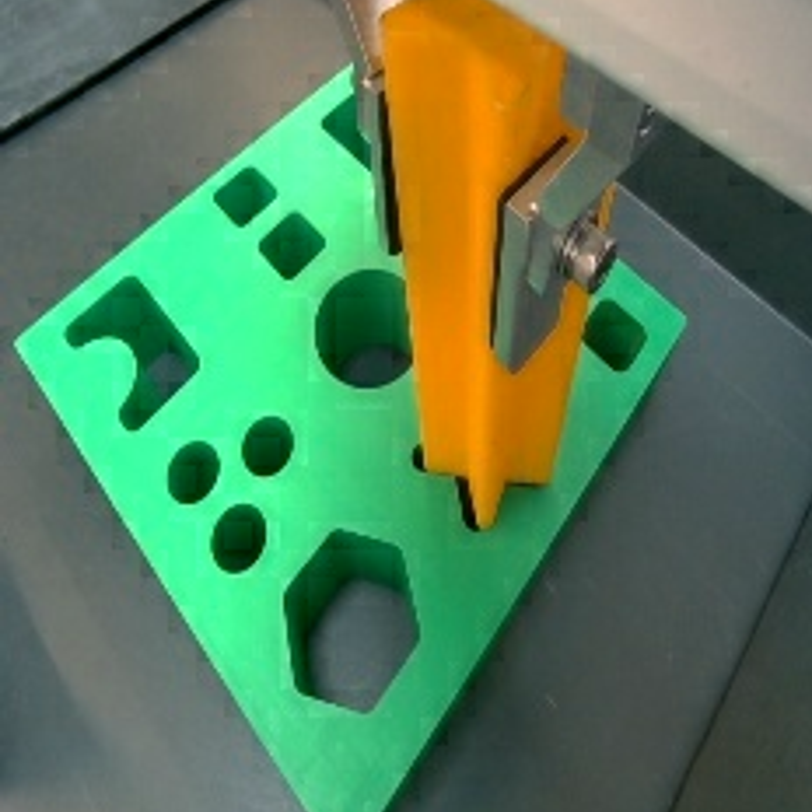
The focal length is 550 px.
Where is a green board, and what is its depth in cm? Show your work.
Position in the image: (239, 383)
Edges: (88, 283), (527, 583)
Apparent size = √((527 − 88)² + (583 − 283)²) = 532 px
True size ≈ 23.4 cm
Distance from the camera = focal length × true size / apparent size = 550 × 23.4 / 532 = 24.2 cm
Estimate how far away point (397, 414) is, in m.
0.243
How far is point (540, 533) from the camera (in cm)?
22.3
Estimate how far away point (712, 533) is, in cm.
27.7
